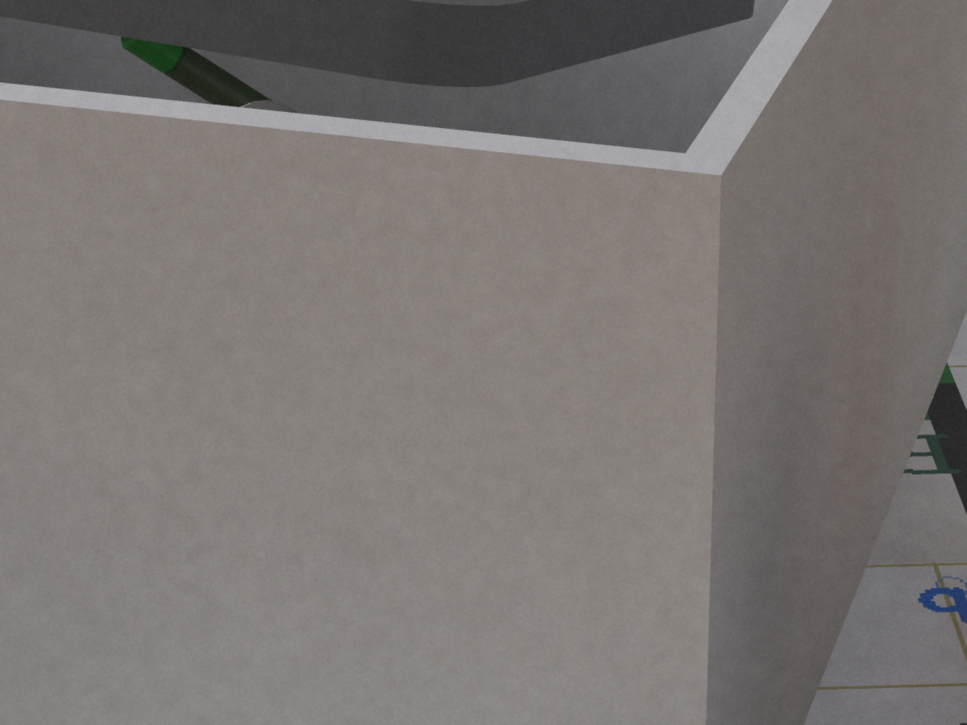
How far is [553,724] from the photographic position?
566 millimetres

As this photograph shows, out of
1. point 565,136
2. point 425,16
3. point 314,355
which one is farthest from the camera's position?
point 565,136

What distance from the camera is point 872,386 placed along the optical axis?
0.71m

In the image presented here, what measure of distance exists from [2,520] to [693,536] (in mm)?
139

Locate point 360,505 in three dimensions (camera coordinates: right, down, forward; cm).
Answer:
(-2.3, 2.7, 55.8)

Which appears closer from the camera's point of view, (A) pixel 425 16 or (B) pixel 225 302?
(B) pixel 225 302

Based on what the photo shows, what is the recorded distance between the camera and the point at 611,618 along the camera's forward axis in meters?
0.55

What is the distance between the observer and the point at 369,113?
37.17 inches

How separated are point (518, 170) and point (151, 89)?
41.4cm

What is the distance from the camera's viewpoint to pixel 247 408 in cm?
55.7

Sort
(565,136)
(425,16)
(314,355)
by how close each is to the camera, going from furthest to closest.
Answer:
(565,136), (425,16), (314,355)

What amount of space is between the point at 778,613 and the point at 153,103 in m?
0.17

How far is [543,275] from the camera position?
527 millimetres

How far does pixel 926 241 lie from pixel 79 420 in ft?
0.91

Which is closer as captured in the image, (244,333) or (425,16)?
(244,333)

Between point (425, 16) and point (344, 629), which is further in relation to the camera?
point (425, 16)

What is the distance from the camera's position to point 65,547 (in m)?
0.58

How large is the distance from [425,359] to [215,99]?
0.524 ft

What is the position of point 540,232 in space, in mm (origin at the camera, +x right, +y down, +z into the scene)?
(10, -23, 524)

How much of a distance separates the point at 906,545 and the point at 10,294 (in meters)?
0.27

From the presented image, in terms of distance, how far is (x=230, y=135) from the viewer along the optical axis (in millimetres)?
534

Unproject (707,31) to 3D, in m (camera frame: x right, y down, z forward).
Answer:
(0.067, -0.099, 0.899)

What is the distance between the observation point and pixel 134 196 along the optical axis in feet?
1.79
